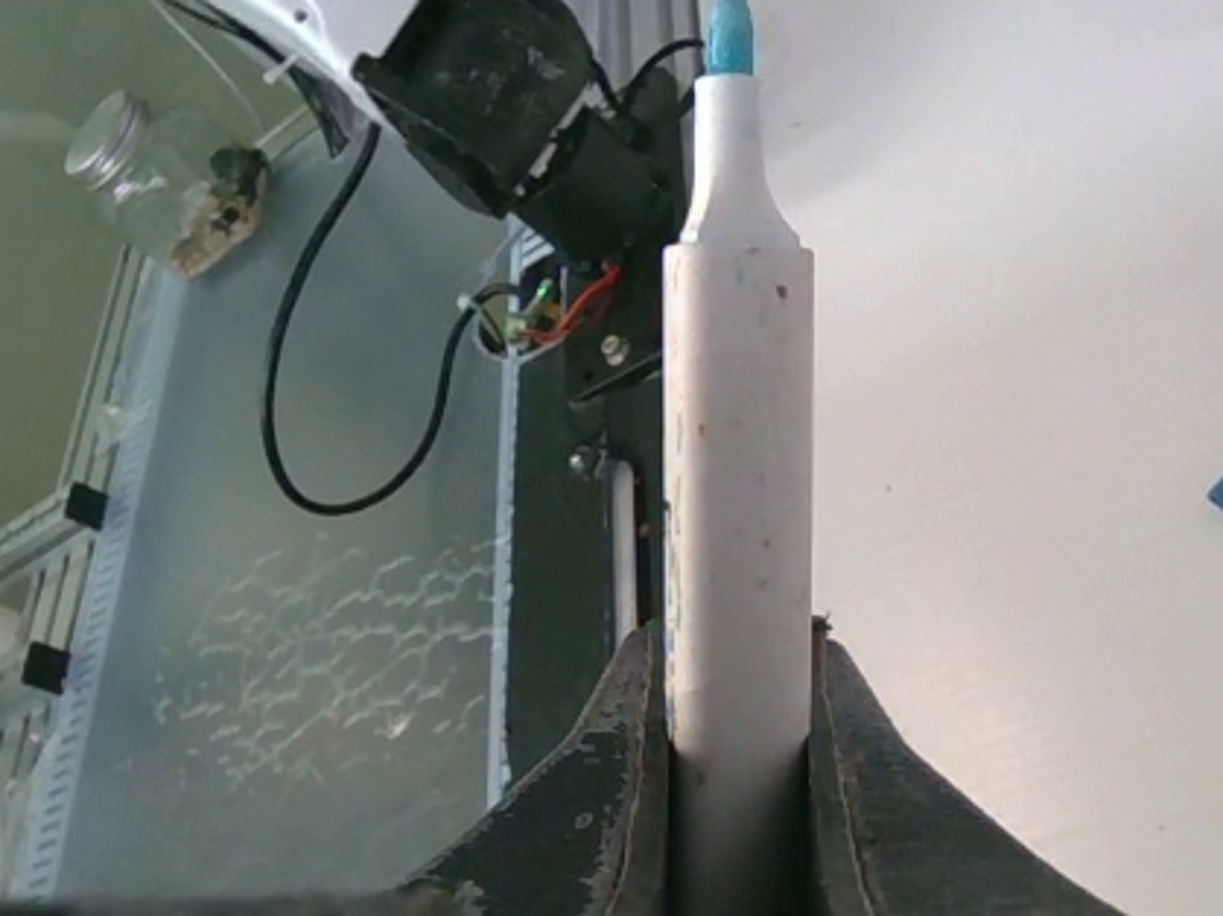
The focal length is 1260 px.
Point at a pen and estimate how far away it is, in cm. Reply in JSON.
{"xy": [739, 404], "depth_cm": 10.9}
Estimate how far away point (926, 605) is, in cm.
44.3
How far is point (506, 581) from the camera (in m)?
0.573
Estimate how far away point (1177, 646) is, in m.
0.383
